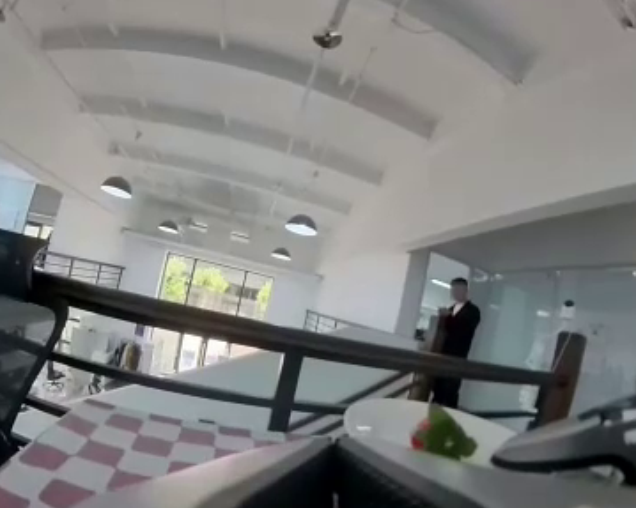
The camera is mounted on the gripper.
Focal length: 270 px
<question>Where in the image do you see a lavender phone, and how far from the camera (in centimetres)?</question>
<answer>I can't answer that: there isn't a lavender phone in the photo.</answer>
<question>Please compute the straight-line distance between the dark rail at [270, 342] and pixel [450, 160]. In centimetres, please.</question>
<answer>Around 306 cm</answer>
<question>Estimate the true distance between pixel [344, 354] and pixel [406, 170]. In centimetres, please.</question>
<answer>Around 374 cm</answer>
